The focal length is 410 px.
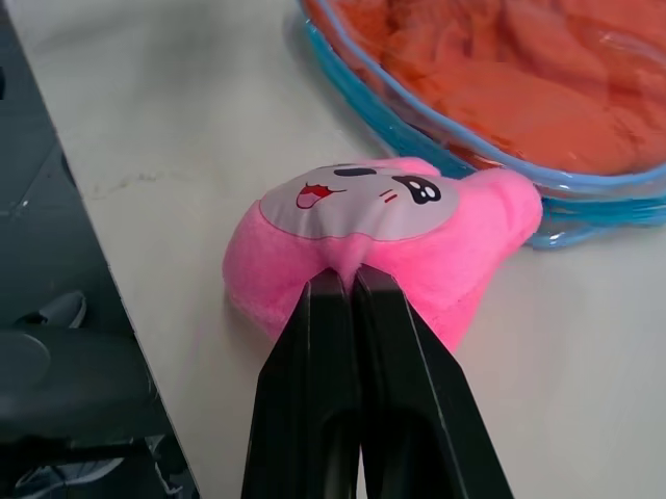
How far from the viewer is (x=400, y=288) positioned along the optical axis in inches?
3.08

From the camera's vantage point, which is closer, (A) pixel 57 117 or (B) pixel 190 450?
(B) pixel 190 450

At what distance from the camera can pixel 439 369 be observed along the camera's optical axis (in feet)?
0.205

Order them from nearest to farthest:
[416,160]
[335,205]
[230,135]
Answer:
[335,205] → [416,160] → [230,135]

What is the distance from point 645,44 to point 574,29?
32mm

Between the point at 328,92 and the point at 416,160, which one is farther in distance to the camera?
the point at 328,92

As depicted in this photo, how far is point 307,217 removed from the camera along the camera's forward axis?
0.356 ft

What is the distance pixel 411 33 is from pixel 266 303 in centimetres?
17.5

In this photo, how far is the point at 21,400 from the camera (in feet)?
0.925

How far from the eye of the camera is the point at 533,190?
0.452 ft

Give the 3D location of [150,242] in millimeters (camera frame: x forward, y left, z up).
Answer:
(189, 82, 3)

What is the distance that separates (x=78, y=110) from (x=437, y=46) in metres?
0.209

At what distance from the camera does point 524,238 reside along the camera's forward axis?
0.138 metres

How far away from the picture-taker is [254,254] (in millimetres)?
118

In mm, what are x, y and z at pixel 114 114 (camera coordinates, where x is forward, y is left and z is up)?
(238, 124, 79)

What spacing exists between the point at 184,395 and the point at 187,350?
0.017 m

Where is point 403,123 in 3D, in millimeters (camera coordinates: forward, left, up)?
(191, -35, 59)

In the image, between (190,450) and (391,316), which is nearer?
(391,316)

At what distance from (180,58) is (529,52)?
8.06 inches

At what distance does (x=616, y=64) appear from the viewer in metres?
0.190

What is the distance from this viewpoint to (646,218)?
161 millimetres

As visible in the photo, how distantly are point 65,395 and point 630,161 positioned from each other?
37.8cm

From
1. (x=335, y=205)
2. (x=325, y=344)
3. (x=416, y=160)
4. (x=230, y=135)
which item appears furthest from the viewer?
(x=230, y=135)
